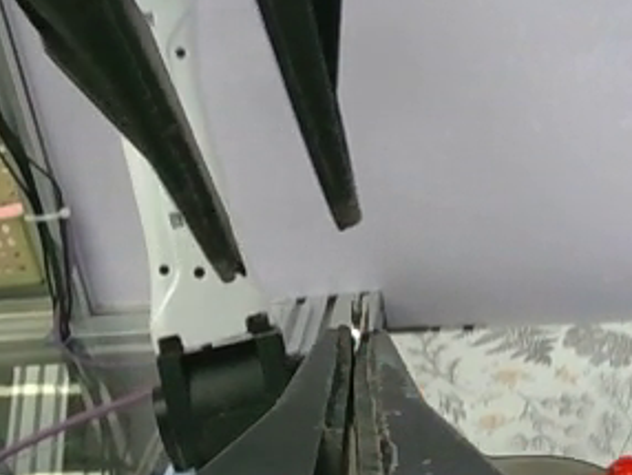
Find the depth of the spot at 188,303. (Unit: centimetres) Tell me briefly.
The z-distance from the camera to the spot at 188,303 is 45.3 cm.

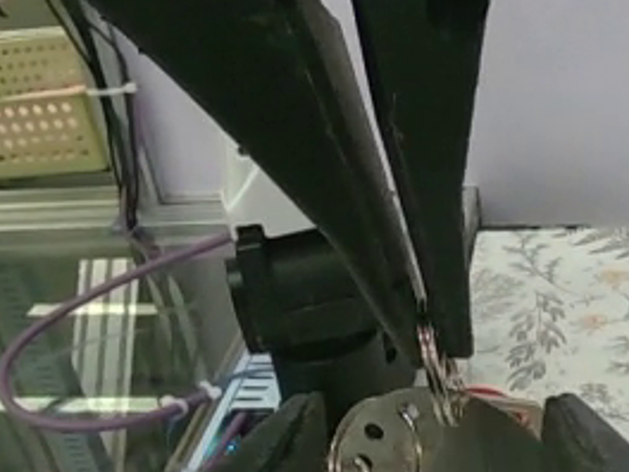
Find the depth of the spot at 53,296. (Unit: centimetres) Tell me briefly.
The z-distance from the camera to the spot at 53,296 is 75.7 cm.

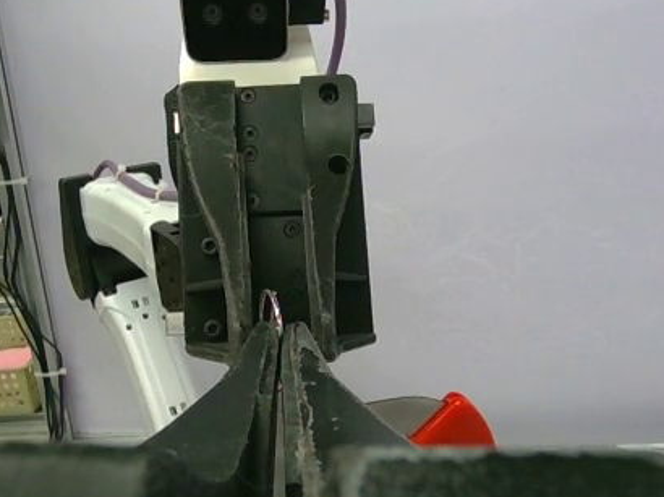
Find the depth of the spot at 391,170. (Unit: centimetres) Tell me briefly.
The z-distance from the camera to the spot at 391,170 is 79.0 cm.

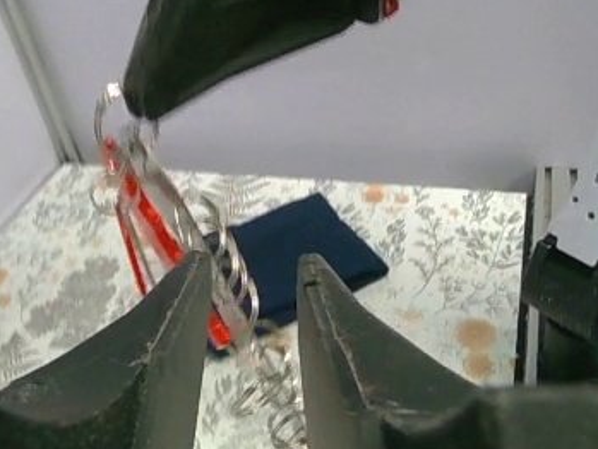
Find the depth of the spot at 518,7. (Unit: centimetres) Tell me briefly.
The z-distance from the camera to the spot at 518,7 is 76.0 cm.

